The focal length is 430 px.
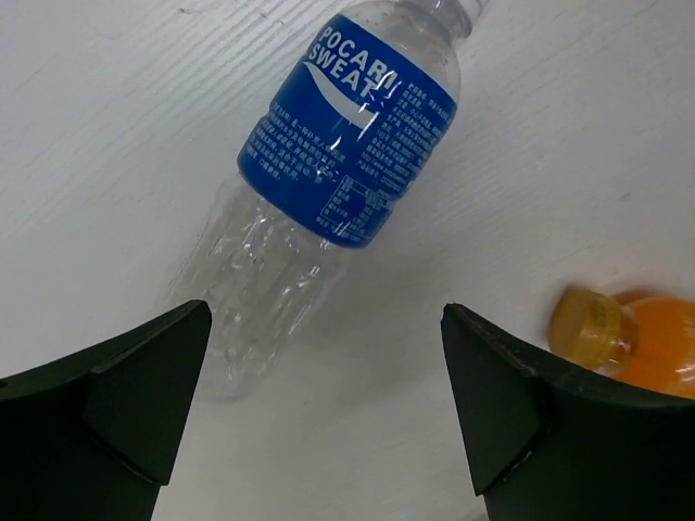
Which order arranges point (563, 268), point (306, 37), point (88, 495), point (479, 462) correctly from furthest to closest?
point (563, 268), point (306, 37), point (479, 462), point (88, 495)

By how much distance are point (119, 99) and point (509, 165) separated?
18.2 centimetres

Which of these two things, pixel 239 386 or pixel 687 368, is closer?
pixel 687 368

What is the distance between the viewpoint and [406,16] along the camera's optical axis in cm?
17.9

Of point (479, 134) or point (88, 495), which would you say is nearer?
point (88, 495)

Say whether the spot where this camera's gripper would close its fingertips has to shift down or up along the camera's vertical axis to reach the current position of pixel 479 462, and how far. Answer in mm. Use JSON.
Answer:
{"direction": "down", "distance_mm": 35}

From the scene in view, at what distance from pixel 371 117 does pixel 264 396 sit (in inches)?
7.09

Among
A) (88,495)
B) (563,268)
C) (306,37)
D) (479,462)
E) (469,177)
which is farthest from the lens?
(563,268)

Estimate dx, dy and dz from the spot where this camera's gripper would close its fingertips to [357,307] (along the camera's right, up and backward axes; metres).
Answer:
(0.015, -0.007, -0.083)

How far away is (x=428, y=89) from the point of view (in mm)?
134

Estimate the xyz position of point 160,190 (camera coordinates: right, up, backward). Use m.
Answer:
(-0.085, 0.035, -0.202)

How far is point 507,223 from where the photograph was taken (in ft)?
0.714

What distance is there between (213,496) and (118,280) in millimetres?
163

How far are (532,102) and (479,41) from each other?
0.123ft

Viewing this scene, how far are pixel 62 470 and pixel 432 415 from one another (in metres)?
0.225

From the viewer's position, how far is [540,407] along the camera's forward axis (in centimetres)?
7.6

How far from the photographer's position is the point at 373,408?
26.0 cm

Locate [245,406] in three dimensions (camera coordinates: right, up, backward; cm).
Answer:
(-5.6, -8.5, -25.4)

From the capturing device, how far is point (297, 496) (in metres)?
0.286

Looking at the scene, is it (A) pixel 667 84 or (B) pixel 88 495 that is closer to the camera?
(B) pixel 88 495

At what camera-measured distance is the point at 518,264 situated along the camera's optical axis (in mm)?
227

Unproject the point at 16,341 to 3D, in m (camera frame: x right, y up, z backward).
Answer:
(-0.175, -0.042, -0.229)

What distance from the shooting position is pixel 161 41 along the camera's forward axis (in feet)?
0.583

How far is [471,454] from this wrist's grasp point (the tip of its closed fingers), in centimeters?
6.4

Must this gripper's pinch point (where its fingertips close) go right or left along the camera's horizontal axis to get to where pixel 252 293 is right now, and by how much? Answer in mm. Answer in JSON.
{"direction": "left", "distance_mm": 40}

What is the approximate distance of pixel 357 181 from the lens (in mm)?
143

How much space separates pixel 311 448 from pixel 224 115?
0.203 metres
